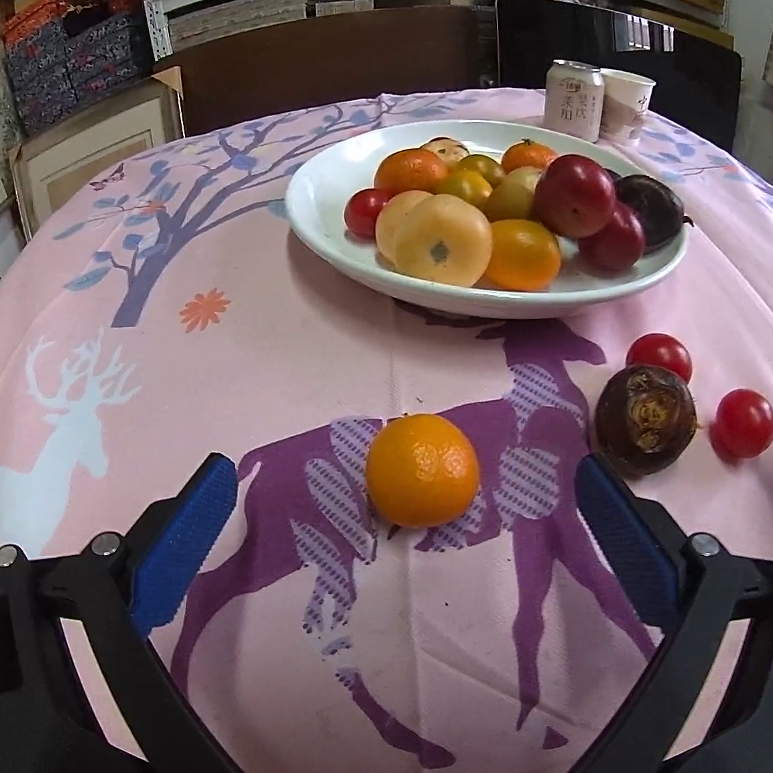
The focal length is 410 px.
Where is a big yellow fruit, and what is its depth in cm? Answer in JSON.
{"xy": [423, 474], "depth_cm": 11.4}
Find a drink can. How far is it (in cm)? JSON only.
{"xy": [572, 84], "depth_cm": 33.8}
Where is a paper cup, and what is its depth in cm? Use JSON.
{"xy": [628, 93], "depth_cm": 34.0}
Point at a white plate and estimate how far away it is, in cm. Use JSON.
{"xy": [318, 190], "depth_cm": 25.7}
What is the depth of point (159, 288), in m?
0.235
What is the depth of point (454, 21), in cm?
86.1
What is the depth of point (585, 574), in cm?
11.4
